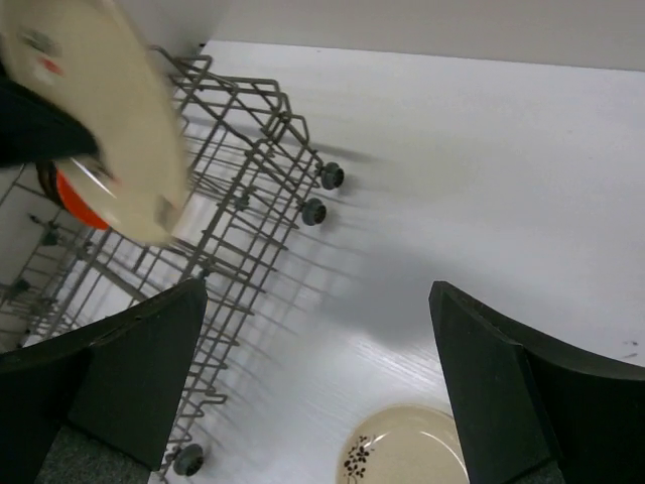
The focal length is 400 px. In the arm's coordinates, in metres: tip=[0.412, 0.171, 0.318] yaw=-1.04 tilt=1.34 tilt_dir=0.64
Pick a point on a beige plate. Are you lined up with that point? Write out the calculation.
Beige plate: at (406, 444)
Spot straight below the gripper: (448, 375)
Error right in the picture: about -0.047 m
Error up in the picture: about -0.062 m
Picture right, in the arm's axes = (cos(yaw), sin(yaw)) = (cos(-1.04), sin(-1.04)) = (0.506, -0.862)
Picture up, in the arm's axes = (-sin(yaw), cos(yaw)) = (0.862, 0.506)
Move = error right * picture right + error up * picture up = -0.047 * (0.506, -0.862) + (-0.062) * (0.862, 0.506) = (-0.077, 0.009) m
Target = tip + move = (0.412, 0.171) + (-0.077, 0.009) = (0.335, 0.180) m
Length of the move = sqrt((-0.077)^2 + 0.009^2) = 0.078 m
Lined up (within 0.02 m)? 0.078 >= 0.02, so no
